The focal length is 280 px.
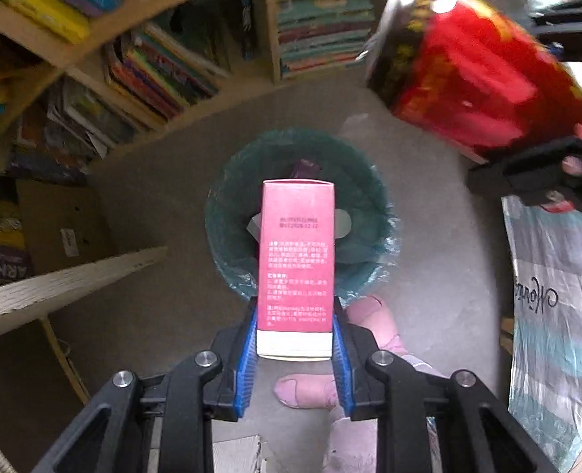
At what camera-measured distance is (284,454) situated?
0.632 metres

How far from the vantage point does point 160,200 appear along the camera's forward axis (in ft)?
1.925

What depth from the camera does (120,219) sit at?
582mm

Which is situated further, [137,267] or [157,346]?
[157,346]

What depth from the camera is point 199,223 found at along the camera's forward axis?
594 millimetres

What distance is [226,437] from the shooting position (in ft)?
2.047

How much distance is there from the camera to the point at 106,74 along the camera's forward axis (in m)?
0.307

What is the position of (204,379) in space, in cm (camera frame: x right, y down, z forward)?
(-2.6, 4.2, 7.2)

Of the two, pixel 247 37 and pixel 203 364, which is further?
pixel 247 37

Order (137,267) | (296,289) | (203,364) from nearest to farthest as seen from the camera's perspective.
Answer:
(203,364) < (296,289) < (137,267)

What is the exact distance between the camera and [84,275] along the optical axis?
0.981ft

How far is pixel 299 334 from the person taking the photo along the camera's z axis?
0.100 m

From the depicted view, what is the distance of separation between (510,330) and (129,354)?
1.049 metres

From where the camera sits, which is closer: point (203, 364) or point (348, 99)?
point (203, 364)

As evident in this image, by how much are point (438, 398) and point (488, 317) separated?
0.798 meters

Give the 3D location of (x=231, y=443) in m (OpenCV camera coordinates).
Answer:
(-0.172, 0.582, 0.608)

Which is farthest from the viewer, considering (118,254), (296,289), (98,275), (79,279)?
(118,254)

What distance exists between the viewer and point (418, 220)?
23.99 inches

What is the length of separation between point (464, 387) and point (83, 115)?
599 mm

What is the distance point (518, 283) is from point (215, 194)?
66.8 centimetres

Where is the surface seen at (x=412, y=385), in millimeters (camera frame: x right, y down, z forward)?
(34, 42, 64)

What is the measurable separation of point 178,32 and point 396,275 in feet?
2.285

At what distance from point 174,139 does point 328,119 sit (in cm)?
35.8
